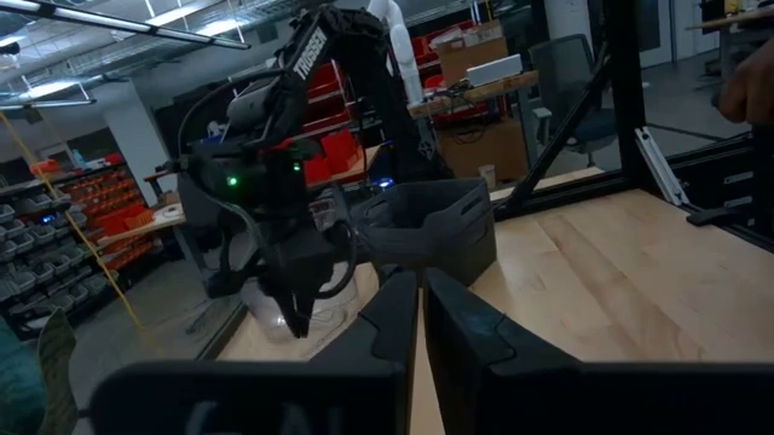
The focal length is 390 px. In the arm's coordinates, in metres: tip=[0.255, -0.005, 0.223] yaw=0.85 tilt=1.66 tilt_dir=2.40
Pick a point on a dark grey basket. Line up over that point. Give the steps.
Dark grey basket: at (426, 224)
Going straight down, the gripper lands: below the image
Gap right in the image: about 0.011 m
Gap up in the image: about 0.410 m
Image right, in the arm's axes = (cos(yaw), sin(yaw)) = (cos(0.85), sin(0.85)) = (0.660, 0.751)
Image up, in the arm's axes = (-sin(yaw), cos(yaw)) = (-0.751, 0.660)
Move = gap right * image right + gap up * image up = 0.011 * (0.660, 0.751) + 0.410 * (-0.751, 0.660) = (-0.301, 0.279) m
Target = tip + move = (0.255, -0.005) + (-0.301, 0.279) = (-0.046, 0.274) m
Length of the move = sqrt((-0.301)^2 + 0.279^2) = 0.410 m
Lined up before moving (within 0.02 m)? 0.410 >= 0.02, so no
